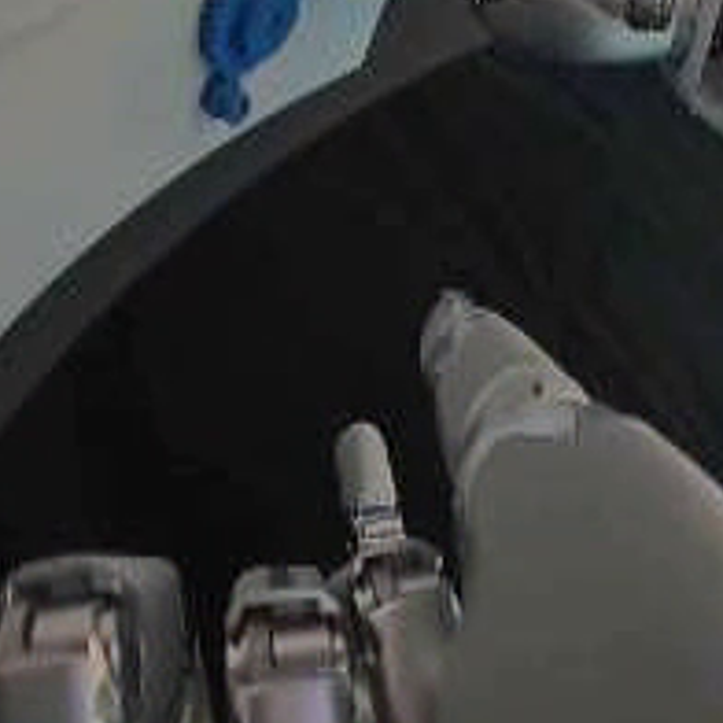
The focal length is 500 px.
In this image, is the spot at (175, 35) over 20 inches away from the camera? No
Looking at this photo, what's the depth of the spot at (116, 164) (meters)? 0.237 meters
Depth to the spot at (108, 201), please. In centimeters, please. 24.8 centimeters
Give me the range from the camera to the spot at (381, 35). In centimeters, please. 40.4 centimeters
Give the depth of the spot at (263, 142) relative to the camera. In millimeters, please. 371 millimeters
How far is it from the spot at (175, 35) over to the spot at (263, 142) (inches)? 6.1 inches
